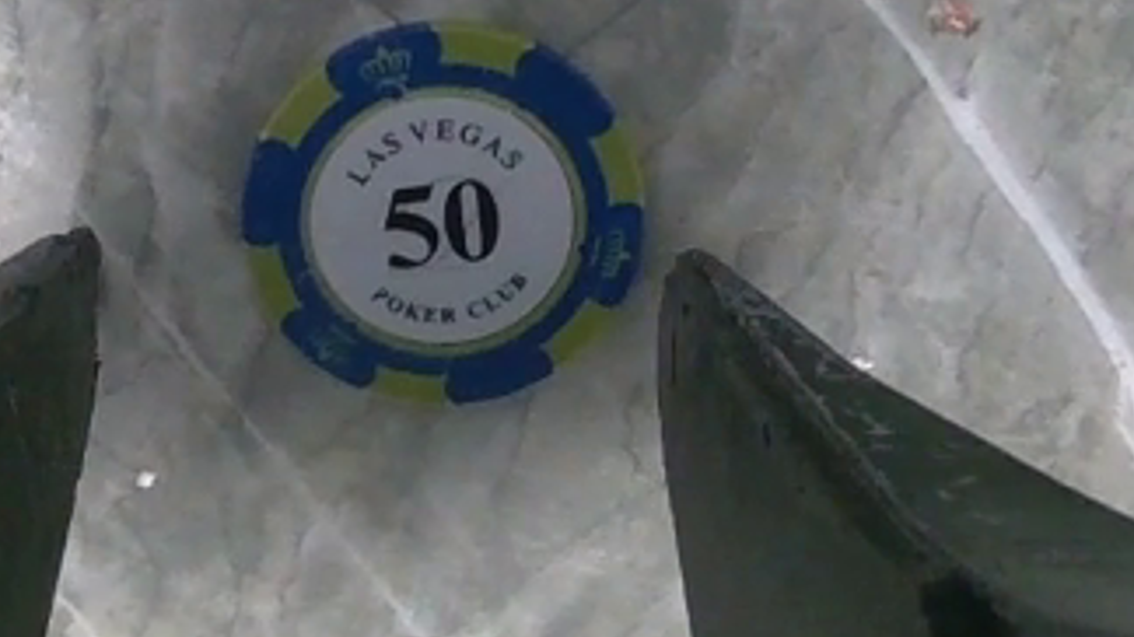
- the poker chip located at column 446, row 183_width: 4.0 cm
